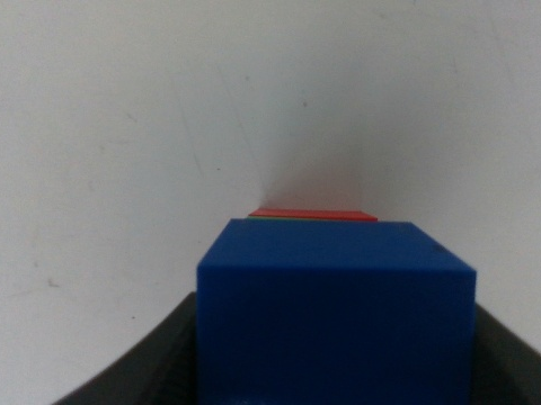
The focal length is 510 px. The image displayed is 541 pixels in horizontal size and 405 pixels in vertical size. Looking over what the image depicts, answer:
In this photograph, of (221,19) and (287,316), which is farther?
(221,19)

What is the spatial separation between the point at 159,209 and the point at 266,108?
0.227ft

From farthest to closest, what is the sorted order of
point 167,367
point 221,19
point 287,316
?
point 221,19 → point 287,316 → point 167,367

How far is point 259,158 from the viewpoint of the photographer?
0.789 feet

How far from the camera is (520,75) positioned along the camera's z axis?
9.43 inches

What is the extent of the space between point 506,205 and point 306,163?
9.8 centimetres

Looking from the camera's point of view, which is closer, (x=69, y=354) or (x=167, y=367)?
(x=167, y=367)

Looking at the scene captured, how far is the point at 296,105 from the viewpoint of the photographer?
24.0cm

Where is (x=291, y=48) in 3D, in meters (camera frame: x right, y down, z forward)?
(0.010, -0.072, 0.240)

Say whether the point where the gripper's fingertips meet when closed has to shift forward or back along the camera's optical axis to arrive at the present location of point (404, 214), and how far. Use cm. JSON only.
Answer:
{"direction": "forward", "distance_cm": 12.4}

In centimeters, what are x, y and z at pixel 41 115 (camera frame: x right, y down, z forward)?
(-10.5, -4.0, 24.0)

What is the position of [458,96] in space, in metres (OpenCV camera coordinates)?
(0.090, -0.051, 0.240)

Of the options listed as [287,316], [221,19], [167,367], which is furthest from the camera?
[221,19]

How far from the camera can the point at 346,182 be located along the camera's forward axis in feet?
0.792

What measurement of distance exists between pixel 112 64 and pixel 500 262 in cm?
20.5

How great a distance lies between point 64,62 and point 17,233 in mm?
82

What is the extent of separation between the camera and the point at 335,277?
0.111 metres

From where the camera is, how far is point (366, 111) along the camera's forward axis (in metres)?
0.241

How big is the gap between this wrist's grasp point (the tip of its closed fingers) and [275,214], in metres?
0.117

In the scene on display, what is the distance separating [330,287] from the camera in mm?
111

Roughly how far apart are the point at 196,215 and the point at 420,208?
0.351 ft

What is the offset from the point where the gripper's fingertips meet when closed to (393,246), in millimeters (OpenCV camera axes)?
(20, -20, 15)

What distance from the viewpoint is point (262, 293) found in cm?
11.0

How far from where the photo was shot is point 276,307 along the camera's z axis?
111mm

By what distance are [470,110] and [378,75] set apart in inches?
1.87

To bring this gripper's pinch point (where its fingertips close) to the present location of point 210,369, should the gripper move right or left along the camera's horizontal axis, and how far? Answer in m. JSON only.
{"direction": "left", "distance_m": 0.025}
